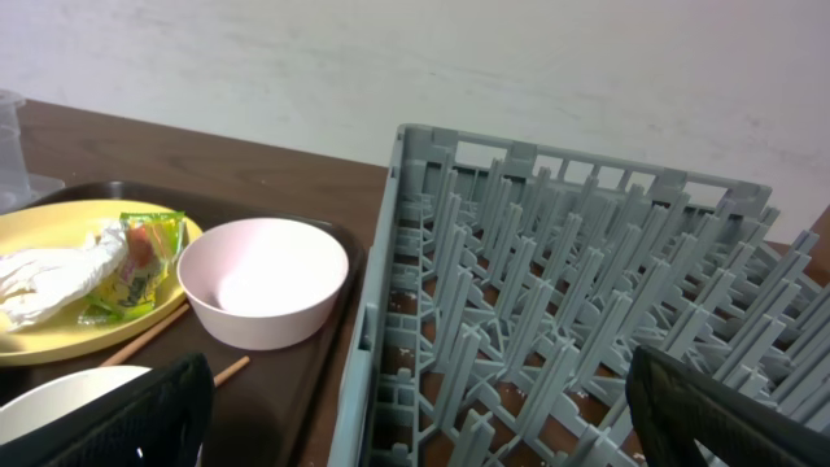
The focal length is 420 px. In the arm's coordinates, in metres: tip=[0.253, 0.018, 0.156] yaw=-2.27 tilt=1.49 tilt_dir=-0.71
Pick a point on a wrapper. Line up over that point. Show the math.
Wrapper: pixel (144, 260)
Going straight down, the gripper lands: below the image
Gap right in the image: about -0.201 m
Gap up in the image: about 0.215 m
Image right, in the arm's axes = (cos(yaw), sin(yaw)) = (cos(-2.27), sin(-2.27)) = (-0.644, -0.765)
Image up, in the arm's axes = (-sin(yaw), cos(yaw)) = (0.765, -0.644)
Move = gap right * image right + gap up * image up = -0.201 * (-0.644, -0.765) + 0.215 * (0.765, -0.644) = (0.294, 0.015) m
Target = tip + move = (0.253, 0.018) + (0.294, 0.015) = (0.547, 0.033) m
Distance to move = sqrt(0.294^2 + 0.015^2) = 0.294 m
Lined up already (within 0.02 m)? 0.294 >= 0.02, so no
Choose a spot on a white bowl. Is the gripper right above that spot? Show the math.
White bowl: pixel (263, 282)
Going straight down, the gripper lands: below the image
Gap right in the image: about -0.105 m
Gap up in the image: about 0.218 m
Image right, in the arm's axes = (cos(yaw), sin(yaw)) = (cos(-2.27), sin(-2.27)) = (-0.644, -0.765)
Image up, in the arm's axes = (-sin(yaw), cos(yaw)) = (0.765, -0.644)
Move = gap right * image right + gap up * image up = -0.105 * (-0.644, -0.765) + 0.218 * (0.765, -0.644) = (0.234, -0.060) m
Target = tip + move = (0.253, 0.018) + (0.234, -0.060) = (0.487, -0.042) m
Distance to move = sqrt(0.234^2 + (-0.060)^2) = 0.242 m
Lined up (within 0.02 m)? 0.242 >= 0.02, so no
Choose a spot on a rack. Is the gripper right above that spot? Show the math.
Rack: pixel (569, 299)
Going straight down, the gripper lands: below the image
Gap right in the image: about 0.147 m
Gap up in the image: about 0.209 m
Image right, in the arm's axes = (cos(yaw), sin(yaw)) = (cos(-2.27), sin(-2.27)) = (-0.644, -0.765)
Image up, in the arm's axes = (-sin(yaw), cos(yaw)) = (0.765, -0.644)
Move = gap right * image right + gap up * image up = 0.147 * (-0.644, -0.765) + 0.209 * (0.765, -0.644) = (0.065, -0.247) m
Target = tip + move = (0.253, 0.018) + (0.065, -0.247) = (0.318, -0.229) m
Distance to move = sqrt(0.065^2 + (-0.247)^2) = 0.255 m
Lined up (within 0.02 m)? 0.255 >= 0.02, so no
